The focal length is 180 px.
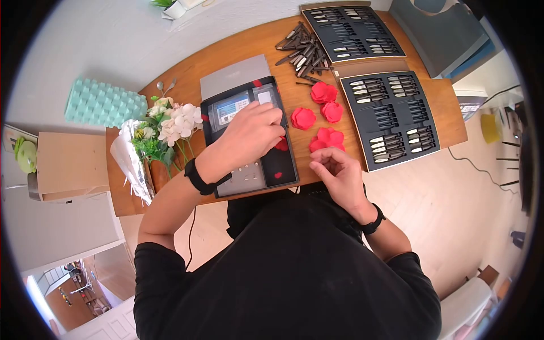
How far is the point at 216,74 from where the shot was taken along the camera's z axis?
0.396 m

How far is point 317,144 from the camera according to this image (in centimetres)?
37.0

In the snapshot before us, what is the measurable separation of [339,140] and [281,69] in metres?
0.229

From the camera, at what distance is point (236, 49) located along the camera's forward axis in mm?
418

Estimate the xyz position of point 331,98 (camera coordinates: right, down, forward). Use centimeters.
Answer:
(14.2, -16.3, 35.1)

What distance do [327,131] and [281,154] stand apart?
0.387 ft

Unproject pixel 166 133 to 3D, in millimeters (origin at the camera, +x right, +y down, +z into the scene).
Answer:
(-246, -92, 364)

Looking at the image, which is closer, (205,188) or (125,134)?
(205,188)

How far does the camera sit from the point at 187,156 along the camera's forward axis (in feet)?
1.496

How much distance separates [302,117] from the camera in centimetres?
37.2

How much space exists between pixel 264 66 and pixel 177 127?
0.823 ft

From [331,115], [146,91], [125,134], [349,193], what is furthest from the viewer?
[146,91]

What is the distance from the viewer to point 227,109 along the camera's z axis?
0.419 m

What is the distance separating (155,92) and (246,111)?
17.22 inches

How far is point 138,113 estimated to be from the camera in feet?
1.489

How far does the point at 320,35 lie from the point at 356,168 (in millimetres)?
356

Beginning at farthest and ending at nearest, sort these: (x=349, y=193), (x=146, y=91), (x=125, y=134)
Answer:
(x=146, y=91), (x=125, y=134), (x=349, y=193)

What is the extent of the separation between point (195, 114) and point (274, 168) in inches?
9.37

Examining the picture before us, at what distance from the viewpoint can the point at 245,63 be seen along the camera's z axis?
375mm

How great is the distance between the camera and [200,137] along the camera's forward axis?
1.412 ft

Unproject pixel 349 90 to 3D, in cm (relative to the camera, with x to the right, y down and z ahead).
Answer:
(18.7, -18.5, 33.7)

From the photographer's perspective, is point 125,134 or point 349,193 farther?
point 125,134
